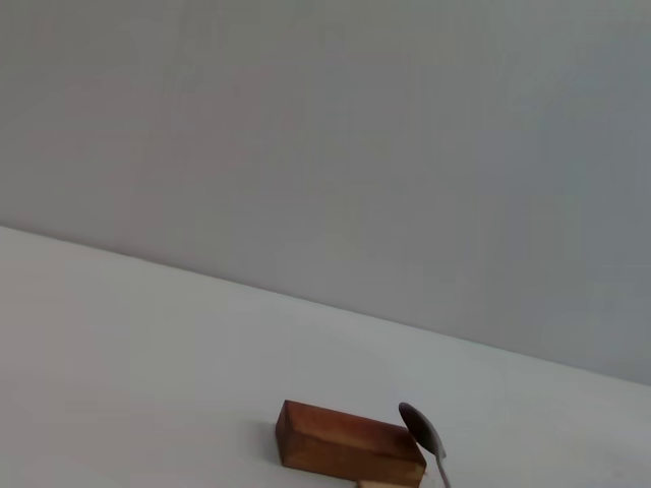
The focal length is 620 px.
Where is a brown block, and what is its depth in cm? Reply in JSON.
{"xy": [346, 443], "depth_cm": 25.4}
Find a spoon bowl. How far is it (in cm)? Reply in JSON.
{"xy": [423, 431], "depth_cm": 27.6}
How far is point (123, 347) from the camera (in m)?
0.317
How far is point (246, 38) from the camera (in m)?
0.430
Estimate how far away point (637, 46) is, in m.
0.497
